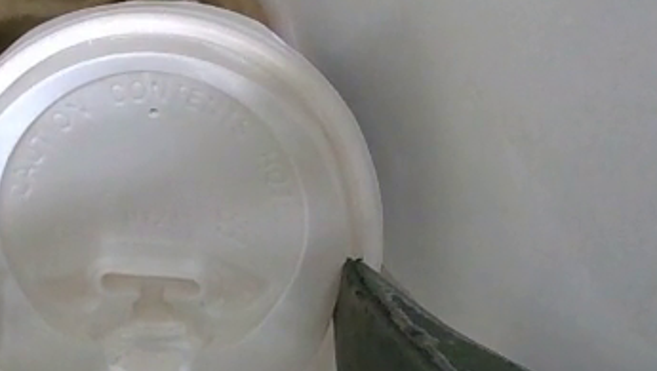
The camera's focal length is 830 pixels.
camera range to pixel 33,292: 14 centimetres
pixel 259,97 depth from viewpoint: 14 centimetres
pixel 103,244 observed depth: 15 centimetres
